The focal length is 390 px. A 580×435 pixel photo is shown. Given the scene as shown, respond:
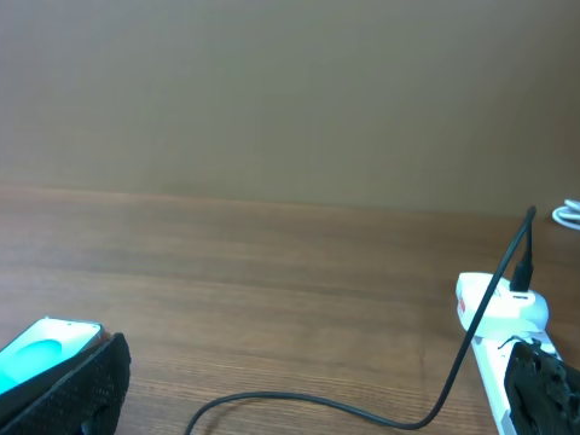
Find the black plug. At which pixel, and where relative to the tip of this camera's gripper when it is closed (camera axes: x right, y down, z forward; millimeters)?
(521,272), offset (191, 12, 225)

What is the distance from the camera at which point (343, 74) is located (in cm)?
54.8

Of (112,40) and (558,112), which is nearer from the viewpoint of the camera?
(558,112)

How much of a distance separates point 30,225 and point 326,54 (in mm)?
483

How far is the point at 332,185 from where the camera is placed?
62.3 cm

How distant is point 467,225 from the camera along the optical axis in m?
0.57

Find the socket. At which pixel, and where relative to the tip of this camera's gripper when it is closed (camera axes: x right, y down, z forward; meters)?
(504, 320), offset (0.170, 0.050, 0.214)

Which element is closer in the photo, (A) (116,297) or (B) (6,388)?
(B) (6,388)

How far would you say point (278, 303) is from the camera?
41.1 centimetres

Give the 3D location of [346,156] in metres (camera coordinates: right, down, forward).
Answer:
(0.088, -0.094, 0.599)

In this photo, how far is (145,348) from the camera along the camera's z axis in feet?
1.18

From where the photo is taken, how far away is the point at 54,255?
19.88 inches

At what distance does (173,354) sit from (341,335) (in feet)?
0.50

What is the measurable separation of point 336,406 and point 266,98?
0.43 meters

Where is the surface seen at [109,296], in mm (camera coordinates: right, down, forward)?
(-190, 84, 428)

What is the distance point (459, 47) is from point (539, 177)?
0.757 feet

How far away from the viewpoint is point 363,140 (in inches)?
22.98

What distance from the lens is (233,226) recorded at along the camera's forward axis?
0.57 m

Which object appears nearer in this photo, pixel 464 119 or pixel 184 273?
pixel 184 273
